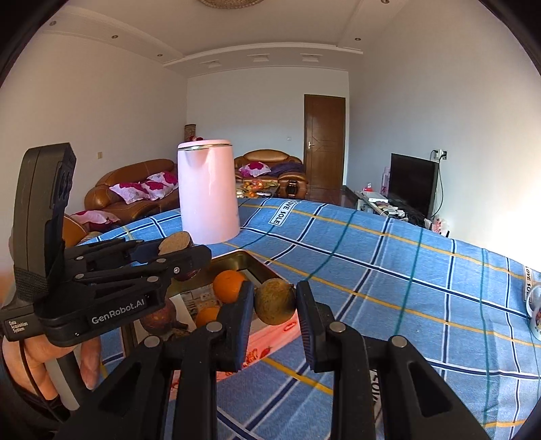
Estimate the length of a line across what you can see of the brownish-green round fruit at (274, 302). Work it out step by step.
Physical span ≈ 2.8 cm
Endpoints: (274, 278), (274, 325)
Span in the image = 325 - 278 = 47 px
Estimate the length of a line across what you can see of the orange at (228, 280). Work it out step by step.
Physical span ≈ 4.4 cm
Endpoints: (220, 300), (234, 270)
Span in the image = sqrt((234 - 220)^2 + (300 - 270)^2) = 33 px
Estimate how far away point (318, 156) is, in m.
4.129
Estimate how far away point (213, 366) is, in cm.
6.1
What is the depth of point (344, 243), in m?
0.383
